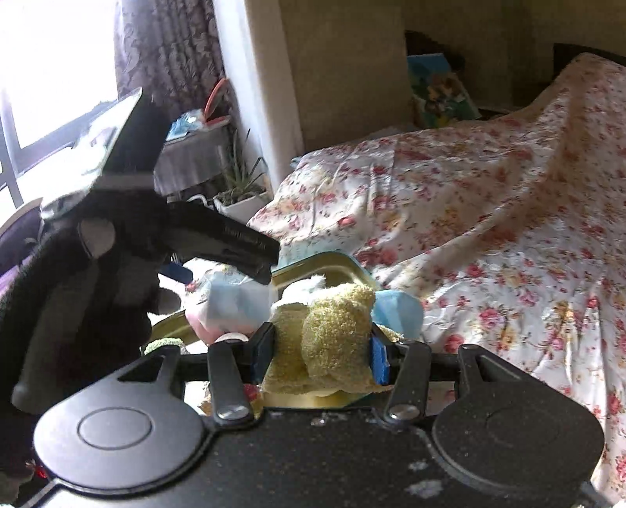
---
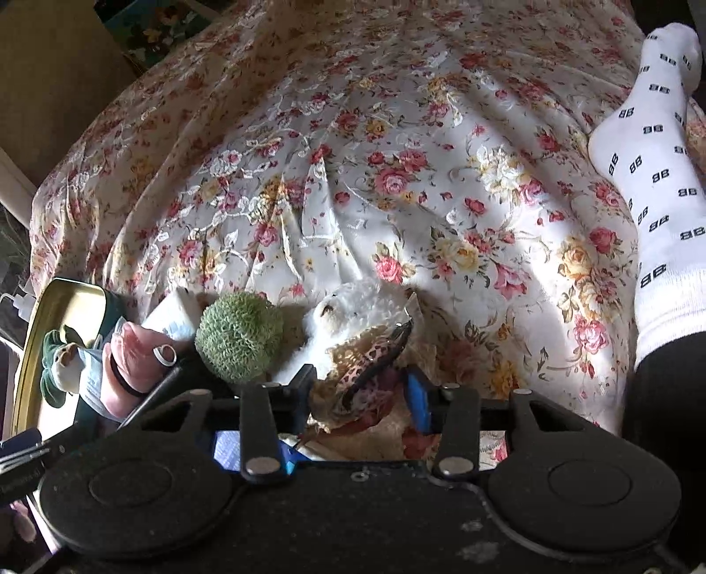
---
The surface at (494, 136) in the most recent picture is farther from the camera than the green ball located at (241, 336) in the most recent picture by 1.3 in.
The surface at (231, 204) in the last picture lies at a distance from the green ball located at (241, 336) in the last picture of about 6.1 in.
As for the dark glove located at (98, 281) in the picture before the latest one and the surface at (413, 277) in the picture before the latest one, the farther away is the surface at (413, 277) in the picture before the latest one.
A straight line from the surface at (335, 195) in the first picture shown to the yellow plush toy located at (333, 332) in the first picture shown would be 13.7 in long.
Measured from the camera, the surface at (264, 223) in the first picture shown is 20.7 in away.
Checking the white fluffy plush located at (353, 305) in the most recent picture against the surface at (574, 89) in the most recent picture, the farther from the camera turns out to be the surface at (574, 89) in the most recent picture.
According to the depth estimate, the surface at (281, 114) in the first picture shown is 20.8 in from the camera.
